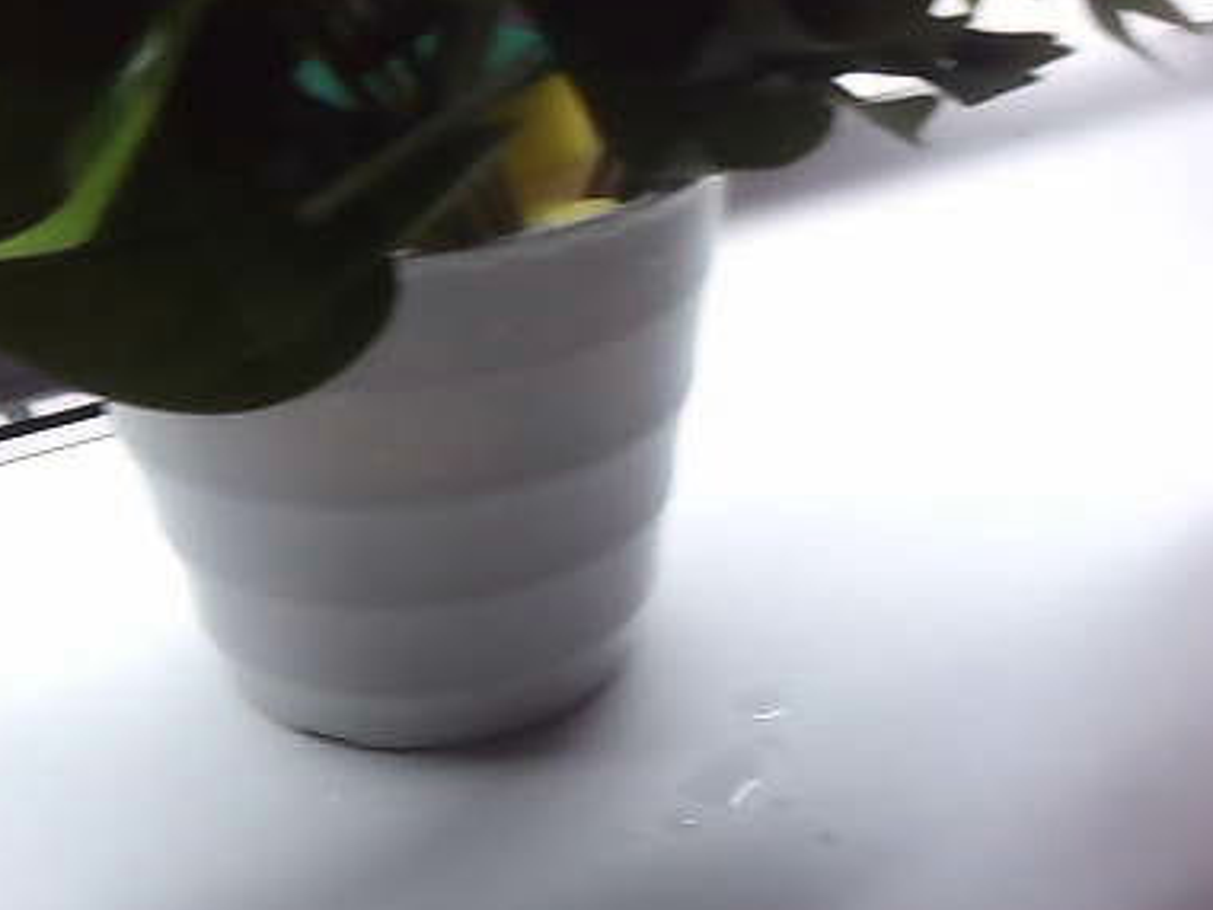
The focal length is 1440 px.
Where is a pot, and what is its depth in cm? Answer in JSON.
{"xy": [419, 544], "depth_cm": 30.4}
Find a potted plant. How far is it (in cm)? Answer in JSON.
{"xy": [349, 91], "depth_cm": 22.3}
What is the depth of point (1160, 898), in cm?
29.0
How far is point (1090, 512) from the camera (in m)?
0.419
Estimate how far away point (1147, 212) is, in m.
0.629
